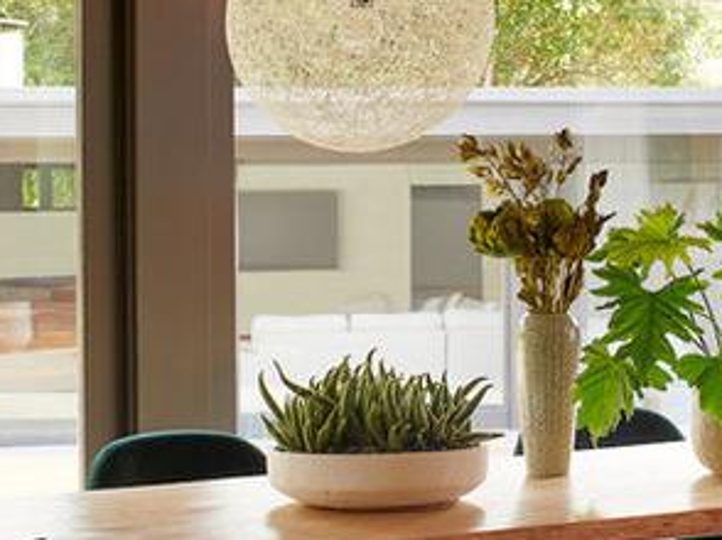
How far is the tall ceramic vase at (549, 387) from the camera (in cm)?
452.3
